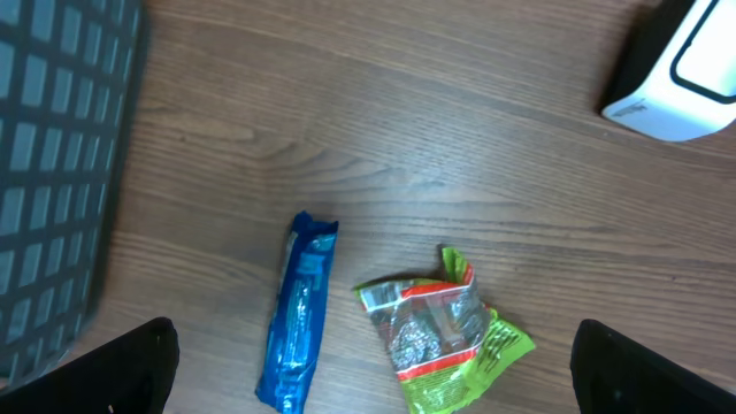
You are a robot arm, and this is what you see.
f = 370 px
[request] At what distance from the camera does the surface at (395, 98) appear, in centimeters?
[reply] 35.8
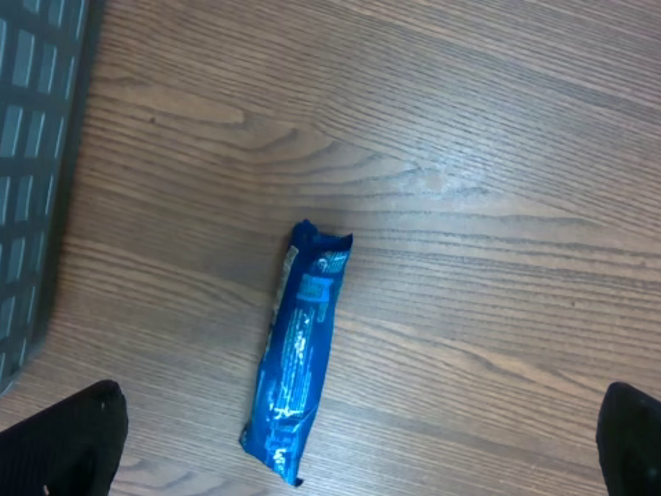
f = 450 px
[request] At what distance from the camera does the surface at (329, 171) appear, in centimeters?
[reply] 33.0
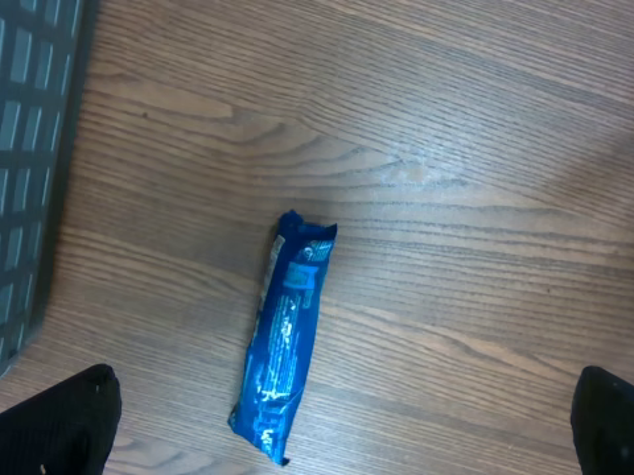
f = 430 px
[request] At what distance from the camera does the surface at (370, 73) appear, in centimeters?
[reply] 32.0
